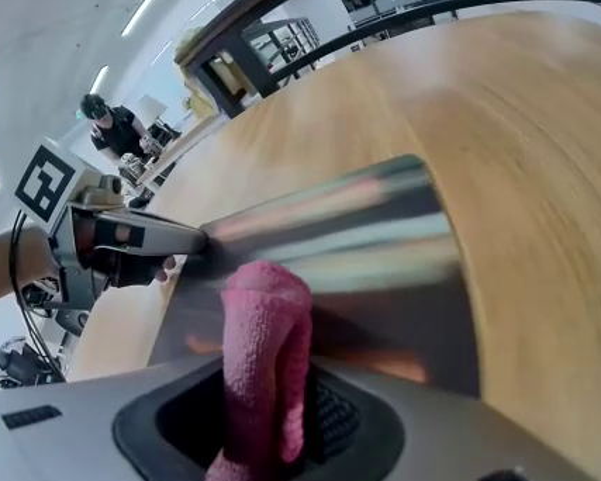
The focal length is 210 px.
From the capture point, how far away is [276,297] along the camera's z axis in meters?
0.085

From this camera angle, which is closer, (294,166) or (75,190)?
(75,190)

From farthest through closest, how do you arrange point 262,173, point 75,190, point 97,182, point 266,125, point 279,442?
point 266,125 > point 262,173 > point 97,182 > point 75,190 > point 279,442

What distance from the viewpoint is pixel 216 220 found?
0.239 m

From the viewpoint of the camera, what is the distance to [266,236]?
17.7 centimetres

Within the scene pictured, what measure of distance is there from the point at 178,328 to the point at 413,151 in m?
0.249

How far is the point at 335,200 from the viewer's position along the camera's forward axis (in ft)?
0.536

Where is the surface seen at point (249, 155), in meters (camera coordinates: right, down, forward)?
(-0.074, -0.130, 0.303)

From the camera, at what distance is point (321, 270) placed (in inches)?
5.24

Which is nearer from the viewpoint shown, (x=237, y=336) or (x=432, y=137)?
(x=237, y=336)

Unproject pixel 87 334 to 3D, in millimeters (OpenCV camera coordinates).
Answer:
(-411, 188, 269)

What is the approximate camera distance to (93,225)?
0.131 meters

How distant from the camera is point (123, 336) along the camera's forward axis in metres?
0.199

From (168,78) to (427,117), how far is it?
574.0 cm

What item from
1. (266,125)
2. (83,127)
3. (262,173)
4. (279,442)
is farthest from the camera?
(83,127)

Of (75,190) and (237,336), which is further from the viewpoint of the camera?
(75,190)

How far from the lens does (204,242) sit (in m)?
0.203

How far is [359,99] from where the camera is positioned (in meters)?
0.245

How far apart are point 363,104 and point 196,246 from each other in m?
0.251

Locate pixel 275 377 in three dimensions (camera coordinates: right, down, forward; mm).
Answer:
(-9, 56, 77)

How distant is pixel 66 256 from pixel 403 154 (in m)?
0.283

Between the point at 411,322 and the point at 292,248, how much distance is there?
0.092 meters

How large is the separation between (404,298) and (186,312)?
174 mm
